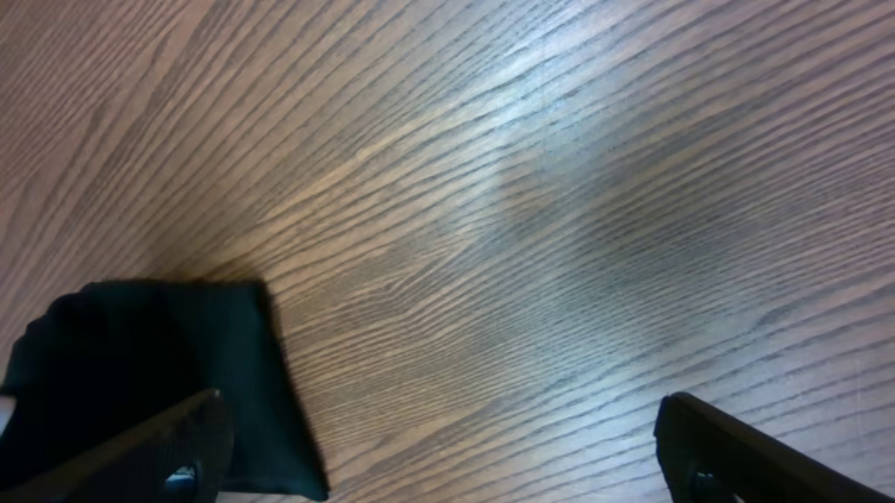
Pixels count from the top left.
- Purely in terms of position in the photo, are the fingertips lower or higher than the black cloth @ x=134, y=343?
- Lower.
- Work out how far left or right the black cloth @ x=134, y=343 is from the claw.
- 8.6 inches to the left.
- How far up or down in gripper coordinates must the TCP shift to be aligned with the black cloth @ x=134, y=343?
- 4.8 inches down.
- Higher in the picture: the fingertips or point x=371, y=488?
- The fingertips.
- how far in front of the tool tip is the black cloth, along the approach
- 7.4 inches.
